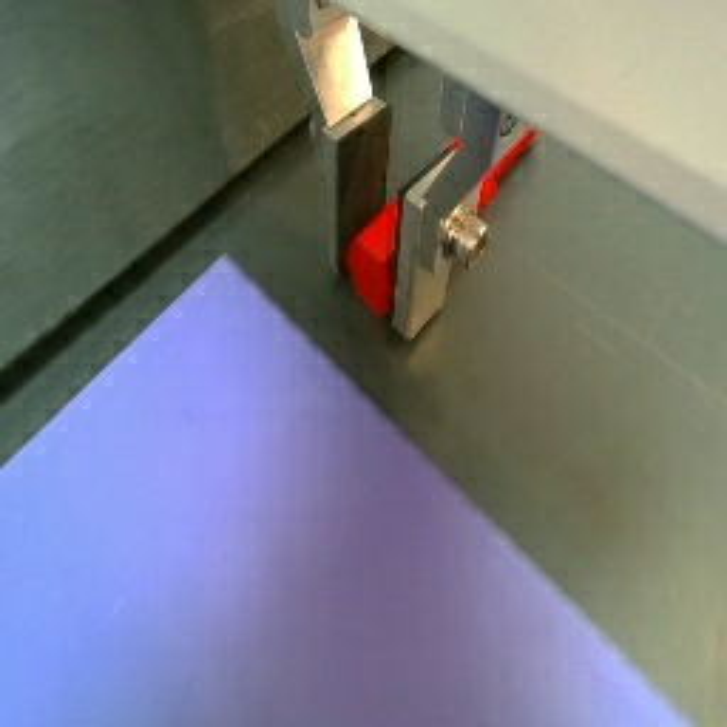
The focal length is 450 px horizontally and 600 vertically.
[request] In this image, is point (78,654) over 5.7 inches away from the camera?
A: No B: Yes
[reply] A
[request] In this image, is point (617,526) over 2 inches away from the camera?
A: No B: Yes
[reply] B
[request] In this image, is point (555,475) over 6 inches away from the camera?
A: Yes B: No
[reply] B
